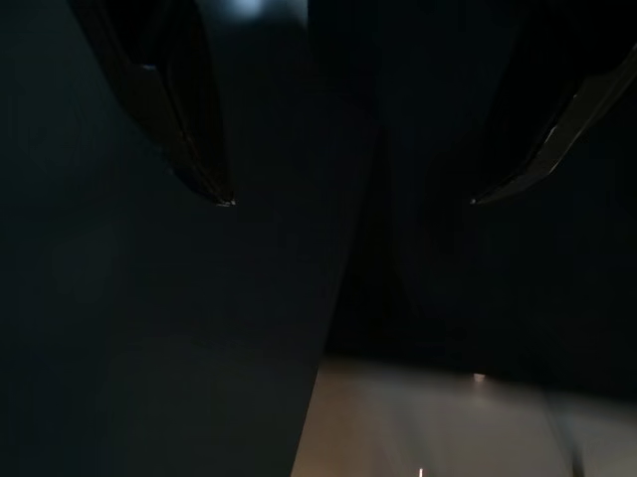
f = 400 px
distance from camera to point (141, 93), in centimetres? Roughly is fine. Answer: About 7 cm.
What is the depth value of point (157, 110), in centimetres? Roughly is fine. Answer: It's roughly 7 cm from the lens.
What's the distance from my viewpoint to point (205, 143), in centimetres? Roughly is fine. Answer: I'd estimate 9 cm.
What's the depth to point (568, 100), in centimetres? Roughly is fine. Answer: I'd estimate 7 cm.
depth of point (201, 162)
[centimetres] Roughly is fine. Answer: It's roughly 9 cm from the lens.
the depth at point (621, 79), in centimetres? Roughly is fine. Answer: 7 cm from the camera.
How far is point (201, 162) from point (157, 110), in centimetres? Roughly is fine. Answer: Roughly 2 cm in a straight line.
